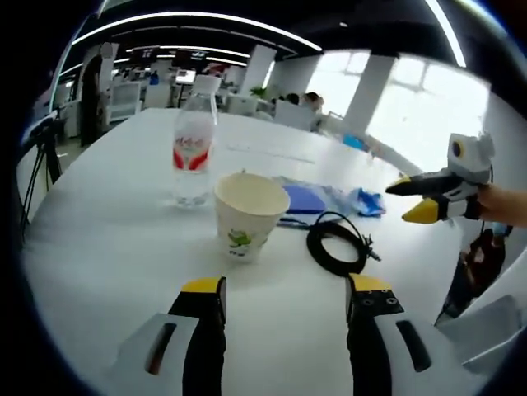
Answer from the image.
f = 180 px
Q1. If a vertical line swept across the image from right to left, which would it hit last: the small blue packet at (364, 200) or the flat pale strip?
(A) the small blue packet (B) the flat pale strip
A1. (B) the flat pale strip

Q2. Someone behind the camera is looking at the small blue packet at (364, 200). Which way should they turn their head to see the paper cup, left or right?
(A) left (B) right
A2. (A) left

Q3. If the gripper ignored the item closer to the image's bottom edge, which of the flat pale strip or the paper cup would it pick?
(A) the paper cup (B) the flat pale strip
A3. (B) the flat pale strip

